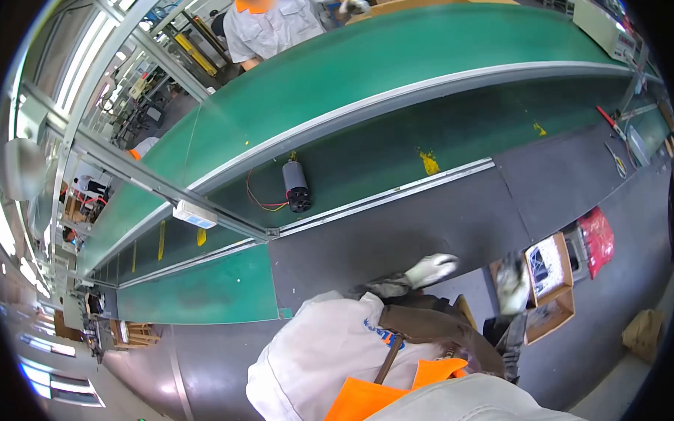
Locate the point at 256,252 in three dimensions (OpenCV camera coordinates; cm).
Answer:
(-31.7, 16.5, 85.6)

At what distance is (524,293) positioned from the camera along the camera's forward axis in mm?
362

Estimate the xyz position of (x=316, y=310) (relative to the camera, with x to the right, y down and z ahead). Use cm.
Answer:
(-2.3, 11.3, 24.0)

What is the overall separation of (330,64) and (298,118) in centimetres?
22.9

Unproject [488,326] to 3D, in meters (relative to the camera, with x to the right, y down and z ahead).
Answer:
(0.338, 0.259, 0.378)

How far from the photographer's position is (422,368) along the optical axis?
179 mm

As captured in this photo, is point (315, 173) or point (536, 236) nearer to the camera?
point (536, 236)

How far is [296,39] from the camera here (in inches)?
32.72

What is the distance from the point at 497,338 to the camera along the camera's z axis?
341 millimetres

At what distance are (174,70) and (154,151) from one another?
0.324 metres

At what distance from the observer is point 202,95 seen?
0.659 m

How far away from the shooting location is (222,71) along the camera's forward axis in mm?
1189

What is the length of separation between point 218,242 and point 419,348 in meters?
0.967

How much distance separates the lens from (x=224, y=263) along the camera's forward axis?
0.896 meters

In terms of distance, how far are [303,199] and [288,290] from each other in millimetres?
328

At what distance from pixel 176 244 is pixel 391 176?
3.943 ft

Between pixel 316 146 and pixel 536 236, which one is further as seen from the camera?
pixel 316 146

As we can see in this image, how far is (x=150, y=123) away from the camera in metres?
4.244

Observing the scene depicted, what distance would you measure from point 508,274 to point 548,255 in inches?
28.53

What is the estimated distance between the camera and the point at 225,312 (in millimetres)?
891
